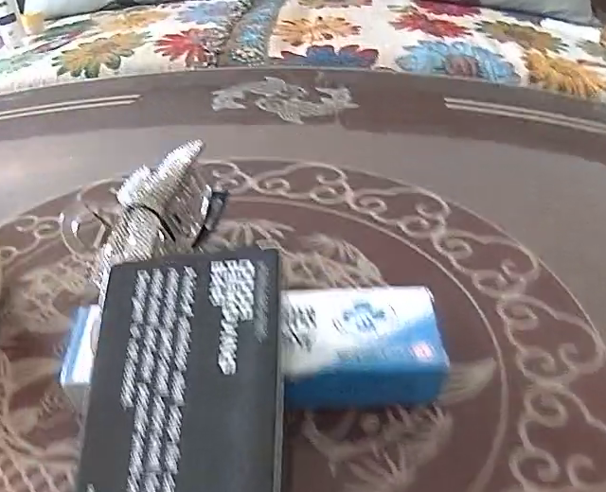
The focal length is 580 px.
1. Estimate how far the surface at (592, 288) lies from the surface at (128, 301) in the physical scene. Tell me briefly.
22.4 centimeters
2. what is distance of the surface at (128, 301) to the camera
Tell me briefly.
17.5 centimeters from the camera.
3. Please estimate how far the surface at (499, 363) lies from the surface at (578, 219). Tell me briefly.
Around 14.0 centimeters, point to point.
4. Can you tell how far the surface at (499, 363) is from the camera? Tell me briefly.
23.2 centimeters from the camera.
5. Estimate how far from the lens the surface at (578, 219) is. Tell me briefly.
Maybe 32.3 centimeters.
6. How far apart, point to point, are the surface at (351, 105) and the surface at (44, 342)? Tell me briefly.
Best guess: 29.7 centimeters.
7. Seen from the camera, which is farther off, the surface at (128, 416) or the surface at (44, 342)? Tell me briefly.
The surface at (44, 342), it's more distant.
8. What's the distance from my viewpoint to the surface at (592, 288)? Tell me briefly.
Around 27.3 centimeters.
